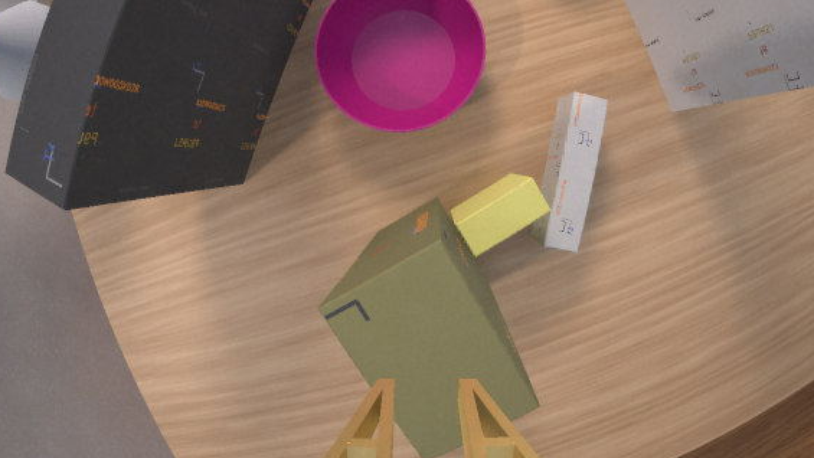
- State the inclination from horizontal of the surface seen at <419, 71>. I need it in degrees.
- 0°
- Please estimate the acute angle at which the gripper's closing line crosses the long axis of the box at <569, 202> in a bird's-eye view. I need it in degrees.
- 79°
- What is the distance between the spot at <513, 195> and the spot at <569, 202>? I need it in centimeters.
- 5.3 cm
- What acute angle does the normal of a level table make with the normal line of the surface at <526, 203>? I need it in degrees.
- 0°
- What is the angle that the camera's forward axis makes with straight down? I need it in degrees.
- 9°
